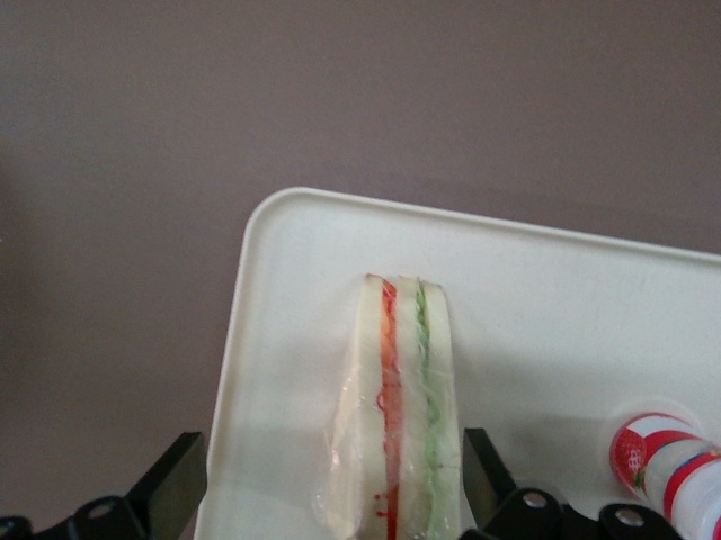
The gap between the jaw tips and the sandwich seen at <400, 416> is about 4.1cm.
